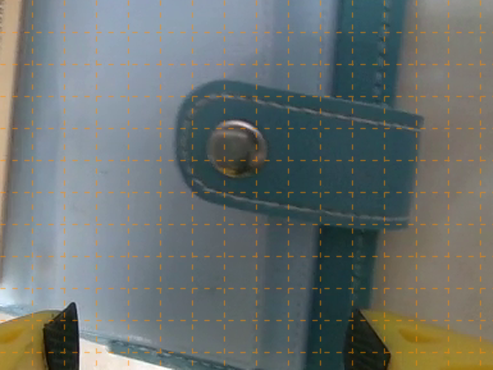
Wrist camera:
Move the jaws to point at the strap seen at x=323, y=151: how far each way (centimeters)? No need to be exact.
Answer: 2 to the right, then 3 up
